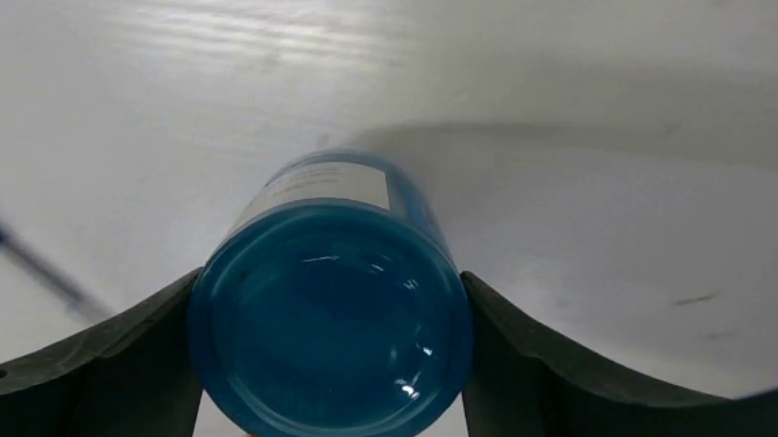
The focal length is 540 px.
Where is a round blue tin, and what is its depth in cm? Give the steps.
Pixel: (330, 360)
Edge pixels: (200, 376), (449, 252)
Size in pixels = sqrt((449 - 200)^2 + (376 - 252)^2) = 278 px
Physical size: about 6.1 cm
Depth = focal length * physical size / size in pixels = 540 * 6.1 / 278 = 11.8 cm
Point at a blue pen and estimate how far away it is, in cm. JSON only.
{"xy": [0, 247], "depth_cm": 27.2}
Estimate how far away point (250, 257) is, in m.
0.110
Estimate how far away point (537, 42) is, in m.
0.174
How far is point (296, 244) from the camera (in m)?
0.109
